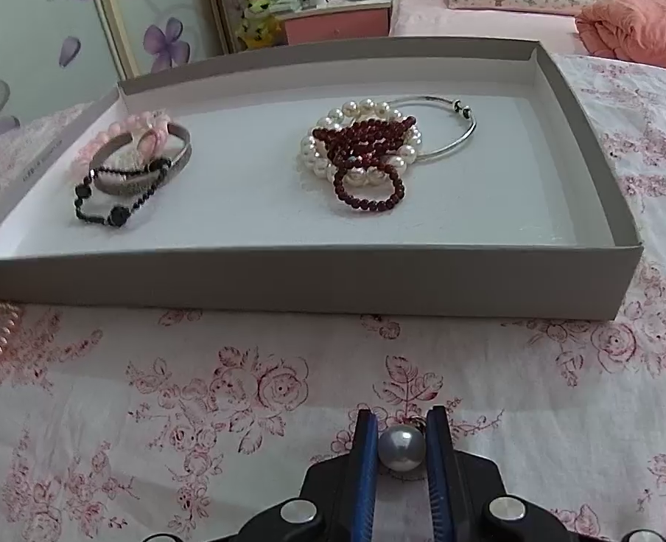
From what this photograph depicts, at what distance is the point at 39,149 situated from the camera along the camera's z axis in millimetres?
376

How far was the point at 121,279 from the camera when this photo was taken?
0.545 feet

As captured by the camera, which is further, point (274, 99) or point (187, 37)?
point (187, 37)

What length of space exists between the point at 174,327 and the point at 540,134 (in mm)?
206

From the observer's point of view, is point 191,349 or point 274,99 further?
point 274,99

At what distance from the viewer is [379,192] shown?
0.674ft

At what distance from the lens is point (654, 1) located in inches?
32.64

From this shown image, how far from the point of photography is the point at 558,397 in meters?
0.12

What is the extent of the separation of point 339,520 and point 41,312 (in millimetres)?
200

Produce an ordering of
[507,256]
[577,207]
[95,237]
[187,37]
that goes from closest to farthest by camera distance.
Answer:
[507,256] < [577,207] < [95,237] < [187,37]

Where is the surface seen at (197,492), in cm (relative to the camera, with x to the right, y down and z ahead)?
(-4.3, 6.6, 12.3)

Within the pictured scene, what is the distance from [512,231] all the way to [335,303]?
0.261 ft

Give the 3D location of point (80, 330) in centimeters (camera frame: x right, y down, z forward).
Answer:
(-11.5, 2.4, 18.2)

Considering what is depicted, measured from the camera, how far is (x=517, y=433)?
0.12m

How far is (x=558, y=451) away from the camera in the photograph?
111 mm

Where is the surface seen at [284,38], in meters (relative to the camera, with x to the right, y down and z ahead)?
(-0.254, -1.055, 1.881)

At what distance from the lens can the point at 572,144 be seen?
0.19 meters

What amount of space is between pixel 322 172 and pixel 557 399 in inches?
5.83

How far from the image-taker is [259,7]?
5.948ft

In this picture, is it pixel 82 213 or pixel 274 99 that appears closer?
pixel 82 213

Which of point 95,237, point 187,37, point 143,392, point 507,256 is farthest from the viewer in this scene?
point 187,37

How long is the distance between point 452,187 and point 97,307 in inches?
6.76

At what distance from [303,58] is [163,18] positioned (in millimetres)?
1721
